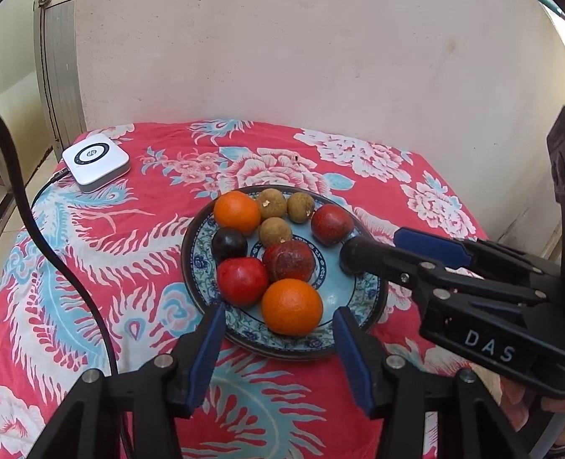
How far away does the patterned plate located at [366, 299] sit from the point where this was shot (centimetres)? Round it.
17 centimetres.
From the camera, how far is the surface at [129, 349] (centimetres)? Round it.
12 centimetres.
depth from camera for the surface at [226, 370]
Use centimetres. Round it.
13 centimetres.
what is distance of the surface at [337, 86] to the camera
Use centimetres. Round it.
31 centimetres.
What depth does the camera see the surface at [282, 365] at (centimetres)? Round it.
13 centimetres.
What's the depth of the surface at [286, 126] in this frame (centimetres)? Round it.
35 centimetres.
